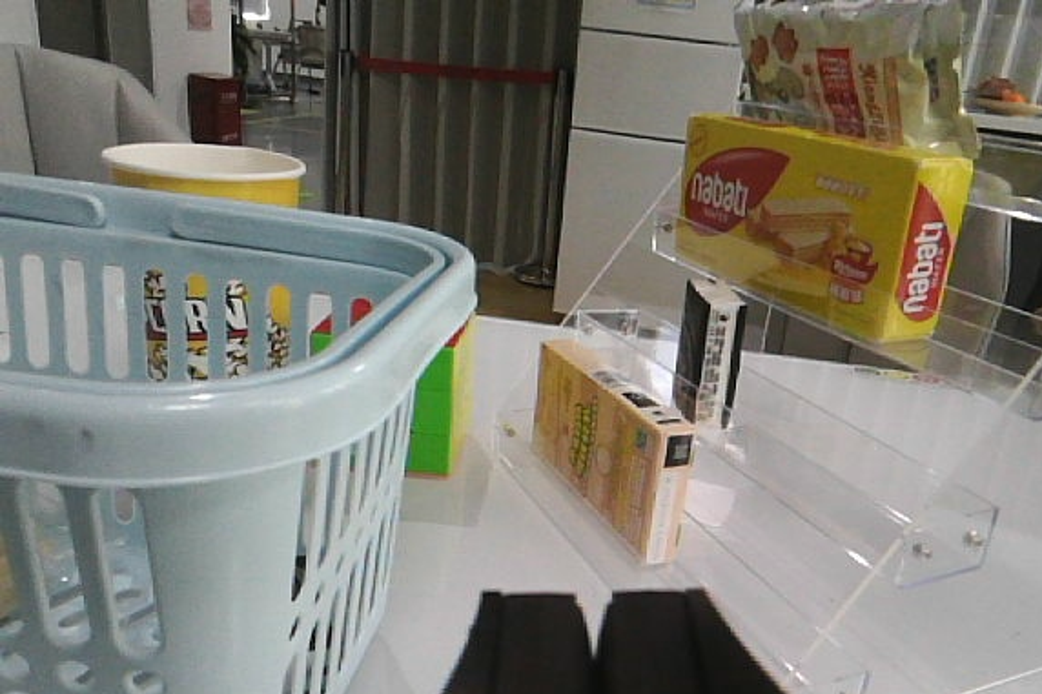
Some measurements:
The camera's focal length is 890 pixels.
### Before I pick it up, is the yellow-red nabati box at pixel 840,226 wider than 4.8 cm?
Yes.

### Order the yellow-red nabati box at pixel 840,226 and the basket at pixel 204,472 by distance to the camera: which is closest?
The basket.

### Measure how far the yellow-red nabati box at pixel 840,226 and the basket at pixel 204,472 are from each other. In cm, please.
36.1 cm.

